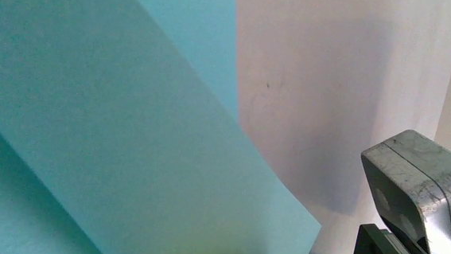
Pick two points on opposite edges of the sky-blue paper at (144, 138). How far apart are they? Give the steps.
Real size ~ 3.8 cm
Endpoints: (67, 212), (206, 81)
Size in pixels = sqrt((206 - 67)**2 + (212 - 81)**2) = 191 px
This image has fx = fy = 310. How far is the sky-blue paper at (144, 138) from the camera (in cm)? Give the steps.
Distance from the camera = focal length * real size / size in pixels = 310 * 3.8 / 191 = 6.2 cm
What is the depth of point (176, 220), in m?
0.07
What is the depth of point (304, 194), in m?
0.16
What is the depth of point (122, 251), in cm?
6.6
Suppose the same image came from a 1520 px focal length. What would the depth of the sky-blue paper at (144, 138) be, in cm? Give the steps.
Distance from the camera = focal length * real size / size in pixels = 1520 * 3.8 / 191 = 30.2 cm
